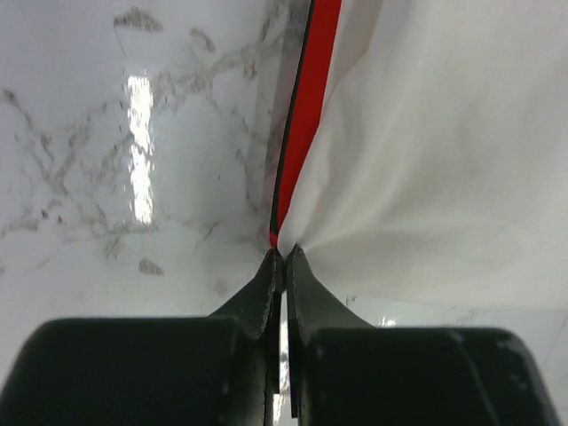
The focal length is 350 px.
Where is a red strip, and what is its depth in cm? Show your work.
Pixel: (311, 115)
Edges: (288, 119), (318, 125)
Apparent span = √((318 - 288)² + (125 - 119)²) = 31 px
True span ≈ 1.2 cm
Distance from the camera = focal length × true span / apparent span = 350 × 1.2 / 31 = 13.5 cm
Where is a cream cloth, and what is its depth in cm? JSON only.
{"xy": [426, 160], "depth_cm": 14.6}
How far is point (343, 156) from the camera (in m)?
0.139
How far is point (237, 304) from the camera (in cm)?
8.8
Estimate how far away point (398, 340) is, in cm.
3.3
